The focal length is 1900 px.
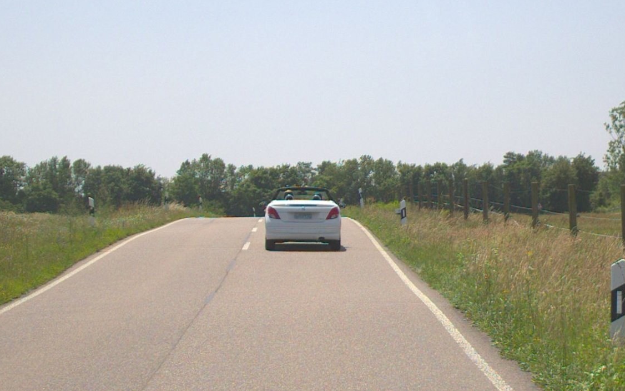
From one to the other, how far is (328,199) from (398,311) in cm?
1853

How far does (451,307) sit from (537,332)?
507cm

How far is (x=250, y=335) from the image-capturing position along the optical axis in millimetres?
19529

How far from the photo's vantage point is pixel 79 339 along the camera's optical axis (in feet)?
64.6

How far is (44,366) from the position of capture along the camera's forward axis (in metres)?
16.9

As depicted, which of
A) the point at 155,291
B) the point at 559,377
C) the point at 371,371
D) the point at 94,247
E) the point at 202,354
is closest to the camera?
the point at 559,377

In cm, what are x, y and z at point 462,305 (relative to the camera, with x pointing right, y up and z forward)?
(186, -136, 2359)

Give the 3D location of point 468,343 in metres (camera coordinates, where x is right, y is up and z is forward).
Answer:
(1.54, -1.45, 18.70)

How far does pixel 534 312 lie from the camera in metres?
19.7

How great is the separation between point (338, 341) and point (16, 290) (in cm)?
935

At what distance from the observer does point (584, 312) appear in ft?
59.1

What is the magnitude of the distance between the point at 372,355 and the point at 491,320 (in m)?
3.92

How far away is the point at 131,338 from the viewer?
1936cm

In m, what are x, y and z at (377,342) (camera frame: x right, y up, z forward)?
(0.64, -1.43, 18.65)

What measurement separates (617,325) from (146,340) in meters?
5.72

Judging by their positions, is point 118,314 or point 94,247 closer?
point 118,314

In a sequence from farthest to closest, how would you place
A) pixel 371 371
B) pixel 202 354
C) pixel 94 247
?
pixel 94 247, pixel 202 354, pixel 371 371

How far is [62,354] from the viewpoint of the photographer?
18307mm

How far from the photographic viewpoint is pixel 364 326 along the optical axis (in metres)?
20.5

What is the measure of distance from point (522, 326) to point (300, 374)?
3.52 meters

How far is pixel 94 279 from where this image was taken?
31.5m

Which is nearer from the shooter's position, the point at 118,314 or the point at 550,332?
the point at 550,332

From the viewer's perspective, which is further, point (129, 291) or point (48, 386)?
point (129, 291)
